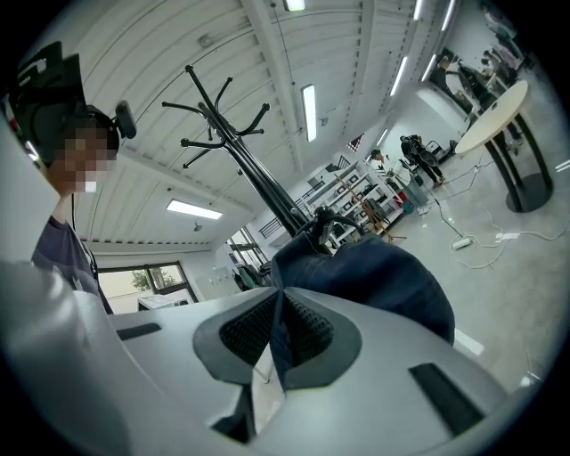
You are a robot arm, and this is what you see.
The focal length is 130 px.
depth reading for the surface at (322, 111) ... 2.20 m
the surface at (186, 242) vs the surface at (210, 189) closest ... The surface at (210, 189)
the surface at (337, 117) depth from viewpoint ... 2.61 m
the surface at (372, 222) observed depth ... 2.11 m
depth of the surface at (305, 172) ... 3.68 m
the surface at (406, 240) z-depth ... 1.75 m
